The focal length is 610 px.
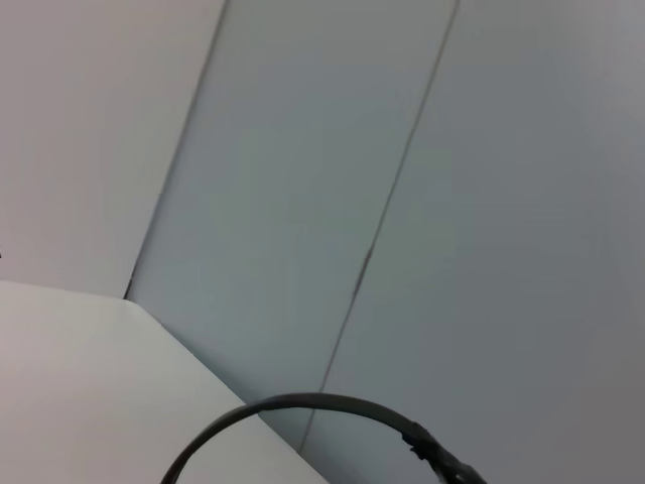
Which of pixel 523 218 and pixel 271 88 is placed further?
pixel 271 88

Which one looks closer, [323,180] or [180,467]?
[180,467]

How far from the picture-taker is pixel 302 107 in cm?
68.3

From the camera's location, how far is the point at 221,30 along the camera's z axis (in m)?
0.809

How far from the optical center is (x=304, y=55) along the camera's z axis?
2.268 feet

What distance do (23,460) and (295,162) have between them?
0.393 m

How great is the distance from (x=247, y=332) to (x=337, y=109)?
0.267 m

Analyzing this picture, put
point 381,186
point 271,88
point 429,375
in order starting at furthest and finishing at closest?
point 271,88 → point 381,186 → point 429,375

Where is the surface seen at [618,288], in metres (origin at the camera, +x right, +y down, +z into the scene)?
(0.197, 0.031, 0.421)

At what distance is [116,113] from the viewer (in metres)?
0.768

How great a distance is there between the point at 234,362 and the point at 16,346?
0.735ft

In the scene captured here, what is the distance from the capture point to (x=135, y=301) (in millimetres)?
854

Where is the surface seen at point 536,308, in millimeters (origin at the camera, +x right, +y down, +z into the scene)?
(156, 48, 461)

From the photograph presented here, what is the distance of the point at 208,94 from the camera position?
2.653 feet

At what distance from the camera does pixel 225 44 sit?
31.40 inches

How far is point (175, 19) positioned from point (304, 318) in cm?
42.0

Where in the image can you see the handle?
(323, 401)

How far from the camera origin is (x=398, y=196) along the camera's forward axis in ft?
1.887
